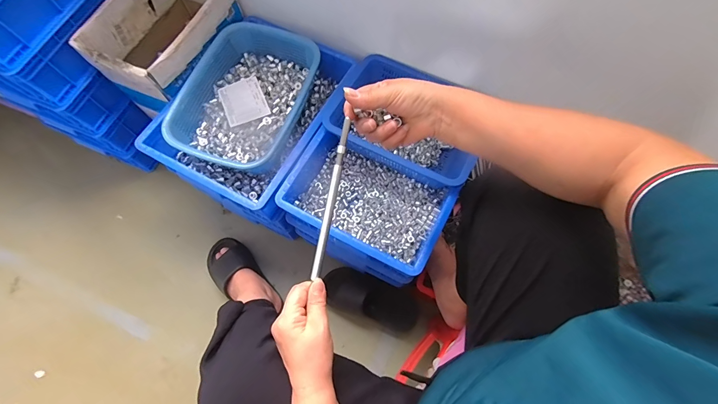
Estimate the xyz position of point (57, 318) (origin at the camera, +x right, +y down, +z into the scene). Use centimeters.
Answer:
(-78.3, 30.2, 82.5)

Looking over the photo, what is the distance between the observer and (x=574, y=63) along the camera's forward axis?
28.17 inches

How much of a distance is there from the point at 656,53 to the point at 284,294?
0.952 m

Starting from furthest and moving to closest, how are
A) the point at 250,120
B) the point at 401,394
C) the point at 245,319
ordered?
the point at 250,120 → the point at 245,319 → the point at 401,394

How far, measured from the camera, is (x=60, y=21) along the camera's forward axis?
24.47 inches

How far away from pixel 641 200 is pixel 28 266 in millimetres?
1305

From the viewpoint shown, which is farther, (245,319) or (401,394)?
(245,319)

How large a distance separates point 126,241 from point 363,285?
0.680 metres

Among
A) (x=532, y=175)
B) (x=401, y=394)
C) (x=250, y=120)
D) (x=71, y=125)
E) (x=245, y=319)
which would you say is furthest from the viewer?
(x=71, y=125)

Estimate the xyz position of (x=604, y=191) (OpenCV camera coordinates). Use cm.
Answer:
(25.2, -1.1, 32.6)

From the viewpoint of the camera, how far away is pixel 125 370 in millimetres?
766

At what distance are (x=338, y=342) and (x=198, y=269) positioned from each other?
42.6cm

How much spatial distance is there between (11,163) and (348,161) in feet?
3.575

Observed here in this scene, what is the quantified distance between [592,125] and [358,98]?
0.794 feet

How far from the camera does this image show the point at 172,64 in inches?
25.25

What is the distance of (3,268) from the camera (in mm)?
867

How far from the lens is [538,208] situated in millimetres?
406

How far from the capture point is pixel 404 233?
25.24 inches

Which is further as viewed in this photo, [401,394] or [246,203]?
[246,203]

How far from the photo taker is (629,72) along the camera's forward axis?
67.5cm

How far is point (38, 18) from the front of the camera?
59.0 centimetres

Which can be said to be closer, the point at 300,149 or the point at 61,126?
the point at 300,149

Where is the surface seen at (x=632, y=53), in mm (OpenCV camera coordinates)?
(545, -296, 631)
